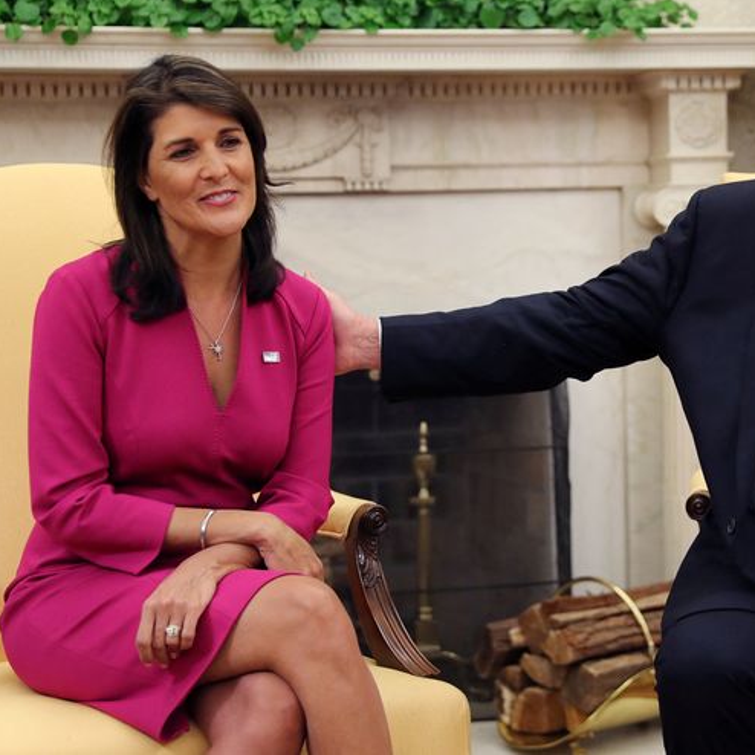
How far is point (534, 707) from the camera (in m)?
3.674
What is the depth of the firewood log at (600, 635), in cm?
360.7
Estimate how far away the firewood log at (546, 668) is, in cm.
368.9
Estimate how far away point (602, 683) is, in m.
3.549
